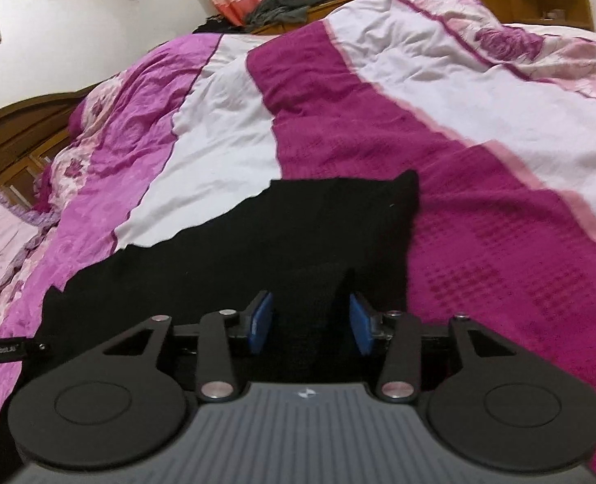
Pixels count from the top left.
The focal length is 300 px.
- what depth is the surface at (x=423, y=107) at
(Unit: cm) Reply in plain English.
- About 32.3 cm.
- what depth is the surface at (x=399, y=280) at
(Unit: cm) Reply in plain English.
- About 15.3 cm.
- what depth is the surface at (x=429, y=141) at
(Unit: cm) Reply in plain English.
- About 24.7 cm.
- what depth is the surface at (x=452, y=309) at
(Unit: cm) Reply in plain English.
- About 13.3 cm.
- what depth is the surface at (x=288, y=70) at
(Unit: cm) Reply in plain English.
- About 48.8 cm.
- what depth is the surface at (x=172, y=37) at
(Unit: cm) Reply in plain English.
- About 208.7 cm.
